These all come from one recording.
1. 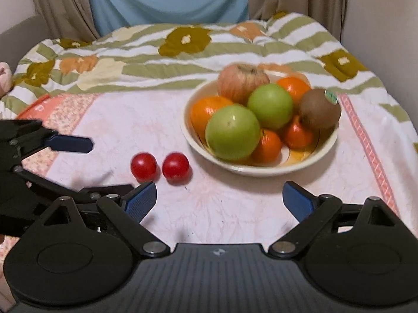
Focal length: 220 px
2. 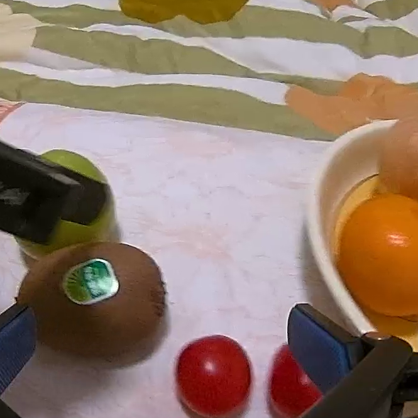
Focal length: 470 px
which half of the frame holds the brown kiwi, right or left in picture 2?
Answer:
left
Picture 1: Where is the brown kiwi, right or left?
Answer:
right
